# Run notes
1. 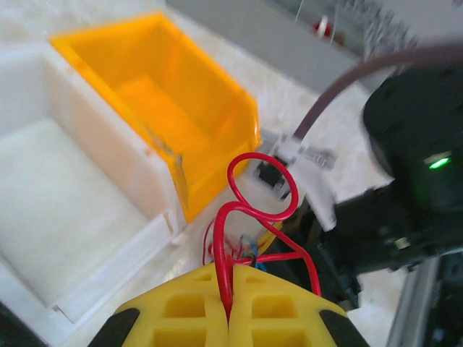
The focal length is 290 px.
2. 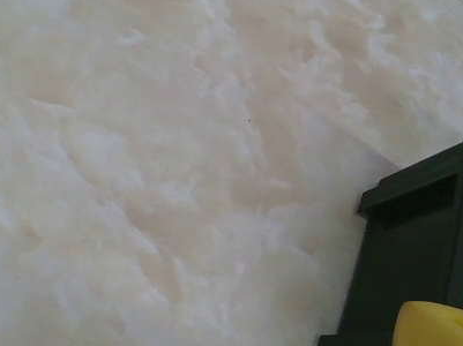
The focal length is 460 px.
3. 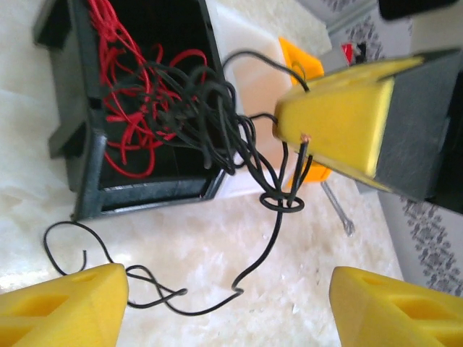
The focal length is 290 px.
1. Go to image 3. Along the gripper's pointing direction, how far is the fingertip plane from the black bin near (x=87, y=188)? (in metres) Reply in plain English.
The approach depth from the fingertips to the black bin near (x=87, y=188) is about 0.074 m.
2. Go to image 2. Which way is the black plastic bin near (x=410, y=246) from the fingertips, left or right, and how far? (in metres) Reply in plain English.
The arm's lateral step to align the jaws with the black plastic bin near (x=410, y=246) is 0.106 m right.
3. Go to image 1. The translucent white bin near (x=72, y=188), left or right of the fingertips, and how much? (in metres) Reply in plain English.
With respect to the gripper tips, the lateral displacement of the translucent white bin near (x=72, y=188) is 0.138 m left.
